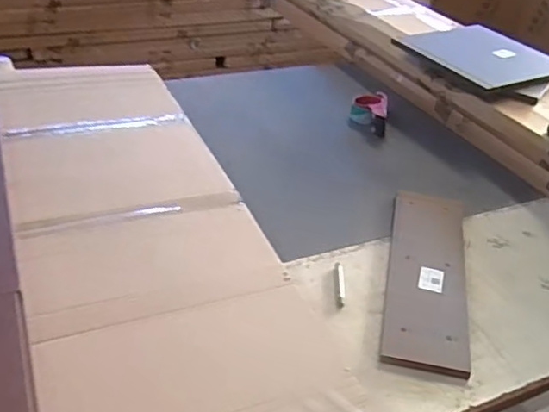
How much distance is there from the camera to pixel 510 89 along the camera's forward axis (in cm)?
139.0

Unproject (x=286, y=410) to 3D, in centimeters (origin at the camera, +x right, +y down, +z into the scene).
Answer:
(1.5, 23.7, 70.6)

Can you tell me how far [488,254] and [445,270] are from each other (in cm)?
12.0

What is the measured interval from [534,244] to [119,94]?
928 mm

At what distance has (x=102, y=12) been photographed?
2.476 m

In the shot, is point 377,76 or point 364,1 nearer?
point 377,76

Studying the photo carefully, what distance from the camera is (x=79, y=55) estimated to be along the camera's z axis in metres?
2.489

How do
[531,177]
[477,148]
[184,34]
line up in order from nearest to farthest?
[531,177]
[477,148]
[184,34]

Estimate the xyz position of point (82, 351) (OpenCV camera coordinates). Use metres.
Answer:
(-0.229, 0.174, 0.745)

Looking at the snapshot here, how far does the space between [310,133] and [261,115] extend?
0.145 m

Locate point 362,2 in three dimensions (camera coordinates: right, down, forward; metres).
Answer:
(0.289, -0.665, 1.950)

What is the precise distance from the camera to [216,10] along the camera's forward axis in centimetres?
269.1

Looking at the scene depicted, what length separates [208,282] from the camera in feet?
2.872

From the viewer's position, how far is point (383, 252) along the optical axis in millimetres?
1111

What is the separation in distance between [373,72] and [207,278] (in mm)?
1079

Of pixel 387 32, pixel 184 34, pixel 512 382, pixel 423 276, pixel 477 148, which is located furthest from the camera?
pixel 184 34

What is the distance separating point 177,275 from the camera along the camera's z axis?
2.885ft

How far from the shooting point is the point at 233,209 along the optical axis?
3.325ft

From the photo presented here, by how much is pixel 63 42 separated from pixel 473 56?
167.5 centimetres

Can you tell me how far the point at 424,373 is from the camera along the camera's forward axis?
0.912 metres

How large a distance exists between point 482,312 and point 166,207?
55.7 centimetres

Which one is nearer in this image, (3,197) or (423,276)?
(3,197)

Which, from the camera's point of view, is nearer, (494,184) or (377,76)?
(494,184)
